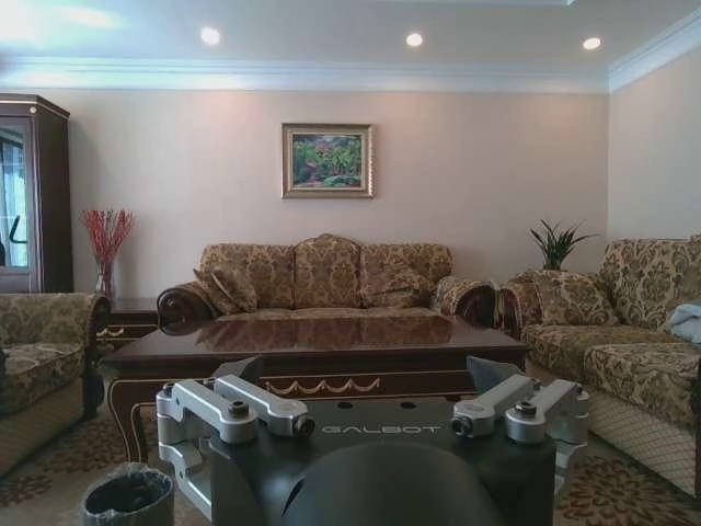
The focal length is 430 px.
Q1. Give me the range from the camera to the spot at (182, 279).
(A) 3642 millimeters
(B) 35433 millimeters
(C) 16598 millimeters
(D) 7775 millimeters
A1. (A) 3642 millimeters

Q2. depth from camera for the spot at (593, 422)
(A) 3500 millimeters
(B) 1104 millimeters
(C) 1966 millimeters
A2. (C) 1966 millimeters

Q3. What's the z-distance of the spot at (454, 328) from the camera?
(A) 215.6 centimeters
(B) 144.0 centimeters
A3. (A) 215.6 centimeters

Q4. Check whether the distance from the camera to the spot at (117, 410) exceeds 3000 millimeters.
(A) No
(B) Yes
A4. (A) No

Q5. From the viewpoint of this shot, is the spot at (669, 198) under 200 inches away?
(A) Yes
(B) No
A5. (A) Yes

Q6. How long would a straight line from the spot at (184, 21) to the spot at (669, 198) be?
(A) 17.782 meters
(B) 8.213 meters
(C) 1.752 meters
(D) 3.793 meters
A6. (D) 3.793 meters

